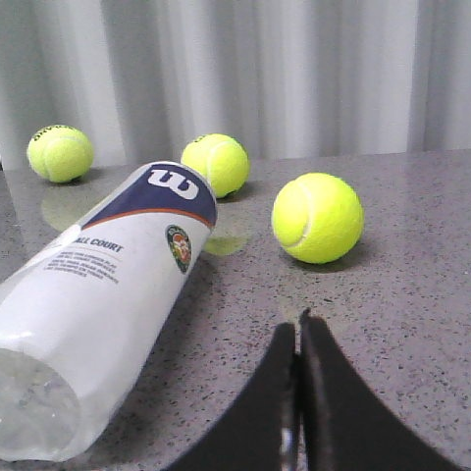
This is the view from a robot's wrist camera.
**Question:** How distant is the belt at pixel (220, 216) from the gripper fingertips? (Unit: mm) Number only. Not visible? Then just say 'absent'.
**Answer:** absent

**Question:** At which pixel can you see the can, and how far away, in mm? Not visible? Then just say 'absent'.
**Answer:** (90, 314), 193 mm

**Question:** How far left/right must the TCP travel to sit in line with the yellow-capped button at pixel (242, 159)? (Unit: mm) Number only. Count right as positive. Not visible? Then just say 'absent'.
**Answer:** absent

